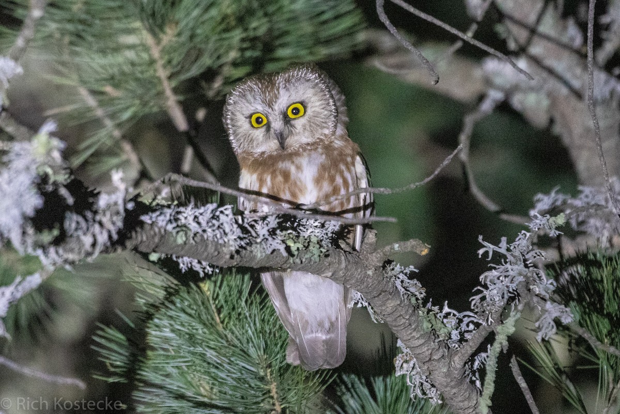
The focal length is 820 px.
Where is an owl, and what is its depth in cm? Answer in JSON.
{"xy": [300, 172], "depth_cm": 57.3}
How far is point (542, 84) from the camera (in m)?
0.675
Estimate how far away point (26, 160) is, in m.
0.359
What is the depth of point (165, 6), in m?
0.484
